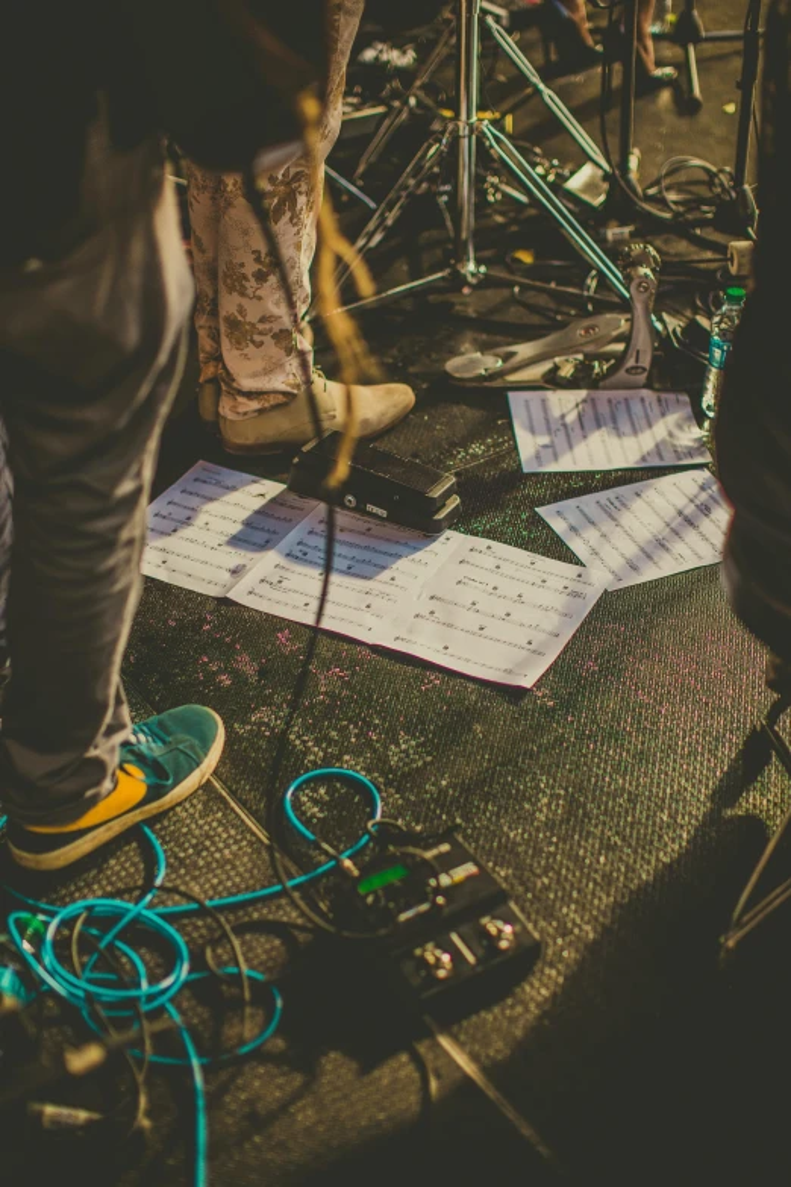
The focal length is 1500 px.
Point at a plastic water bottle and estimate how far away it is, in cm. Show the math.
Pixel: (720, 347)
Edge pixels: (706, 416), (734, 287)
Span in the image = sqrt((734 - 706)^2 + (416 - 287)^2) = 132 px
Actual span ≈ 19.2 cm
Depth = focal length * actual span / span in the image = 1500 * 19.2 / 132 = 218.2 cm
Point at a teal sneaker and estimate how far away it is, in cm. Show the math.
Pixel: (135, 789)
Edge pixels: (25, 866), (221, 722)
Span in the image = sqrt((221 - 25)^2 + (866 - 722)^2) = 243 px
Actual span ≈ 27.6 cm
Depth = focal length * actual span / span in the image = 1500 * 27.6 / 243 = 170.4 cm
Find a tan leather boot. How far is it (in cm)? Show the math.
Pixel: (329, 416)
Edge pixels: (221, 438), (414, 394)
Span in the image = sqrt((414 - 221)^2 + (438 - 394)^2) = 198 px
Actual span ≈ 29.1 cm
Depth = focal length * actual span / span in the image = 1500 * 29.1 / 198 = 220.5 cm
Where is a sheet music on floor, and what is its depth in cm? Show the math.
Pixel: (367, 576)
Edge pixels: (149, 517), (576, 626)
Span in the image = sqrt((576 - 149)^2 + (626 - 517)^2) = 441 px
Actual span ≈ 58.8 cm
Depth = focal length * actual span / span in the image = 1500 * 58.8 / 441 = 200.0 cm
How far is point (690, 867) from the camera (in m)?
1.641
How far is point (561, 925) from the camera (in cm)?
159.5
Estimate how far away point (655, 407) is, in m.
2.293
